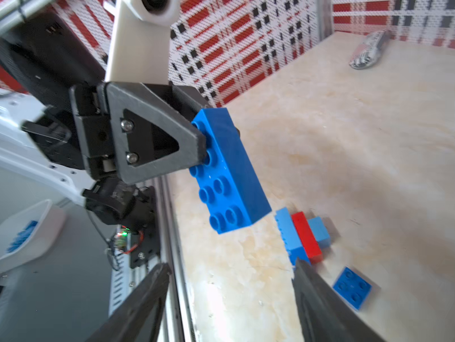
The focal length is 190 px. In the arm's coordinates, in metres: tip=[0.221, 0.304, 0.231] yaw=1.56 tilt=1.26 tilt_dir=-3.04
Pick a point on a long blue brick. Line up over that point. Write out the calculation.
Long blue brick: pixel (228, 171)
Where the gripper would land: (288, 335)
Error right in the image ≈ 0.011 m, ignoring height (the point only appears left of the landing spot because of the viewpoint)
Error up in the image ≈ 0.037 m
Image right, in the arm's axes = (cos(yaw), sin(yaw)) = (cos(1.56), sin(1.56)) = (0.011, 1.000)
Image up, in the arm's axes = (-sin(yaw), cos(yaw)) = (-1.000, 0.011)
Move = error right × image right + error up × image up = 0.011 × (0.011, 1.000) + 0.037 × (-1.000, 0.011) = (-0.037, 0.011) m
Target = tip + move = (0.221, 0.304) + (-0.037, 0.011) = (0.184, 0.315) m
Length of the move = √((-0.037)² + 0.011²) = 0.039 m
Lined up already (within 0.02 m)? 0.039 ≥ 0.02, so no
